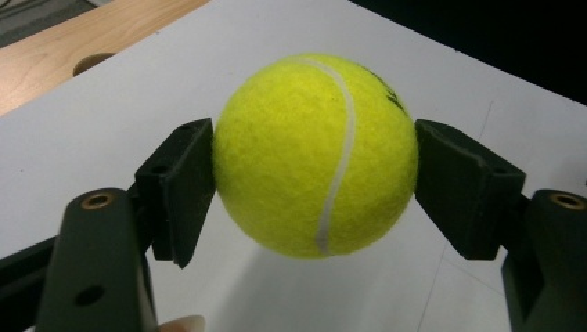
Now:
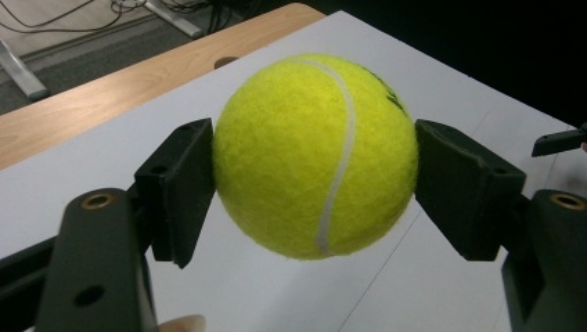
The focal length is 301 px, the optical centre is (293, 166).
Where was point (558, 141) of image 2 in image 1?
out of view
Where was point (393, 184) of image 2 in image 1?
on the gripper
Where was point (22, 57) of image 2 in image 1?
out of view
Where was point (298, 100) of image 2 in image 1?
moved
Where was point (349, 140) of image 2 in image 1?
moved
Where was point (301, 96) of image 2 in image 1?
moved
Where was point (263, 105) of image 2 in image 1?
moved
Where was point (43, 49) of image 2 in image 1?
out of view
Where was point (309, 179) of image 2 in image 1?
moved
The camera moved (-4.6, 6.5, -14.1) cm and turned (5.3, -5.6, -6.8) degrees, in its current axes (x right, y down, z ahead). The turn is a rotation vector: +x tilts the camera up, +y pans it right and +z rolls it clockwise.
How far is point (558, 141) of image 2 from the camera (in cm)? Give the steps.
In image 1: out of view, so can't triangulate
Depth by eye ≈ 29.3 cm
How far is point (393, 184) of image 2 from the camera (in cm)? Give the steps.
In image 1: it moves with the camera, so can't triangulate
Depth by eye ≈ 7.4 cm
